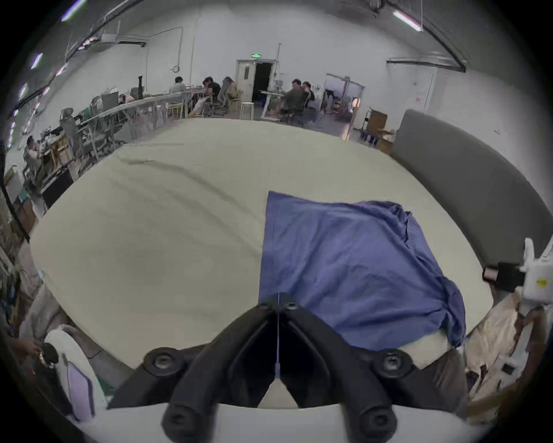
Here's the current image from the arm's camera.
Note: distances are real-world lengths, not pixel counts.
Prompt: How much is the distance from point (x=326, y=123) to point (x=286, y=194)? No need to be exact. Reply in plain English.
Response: I'd say 638 cm.

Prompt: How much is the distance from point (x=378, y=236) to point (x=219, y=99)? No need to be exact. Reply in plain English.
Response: I'd say 483 cm.

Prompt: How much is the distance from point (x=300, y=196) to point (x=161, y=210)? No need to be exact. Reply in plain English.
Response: I'd say 35 cm.

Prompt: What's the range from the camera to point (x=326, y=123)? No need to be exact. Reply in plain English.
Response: 531 cm, roughly.

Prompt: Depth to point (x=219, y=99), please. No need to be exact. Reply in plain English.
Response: 340 cm, roughly.

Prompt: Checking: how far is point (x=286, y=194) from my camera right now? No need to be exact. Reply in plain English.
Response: I'd say 43 cm.

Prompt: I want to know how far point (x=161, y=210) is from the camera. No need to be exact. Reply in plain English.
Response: I'd estimate 32 cm.

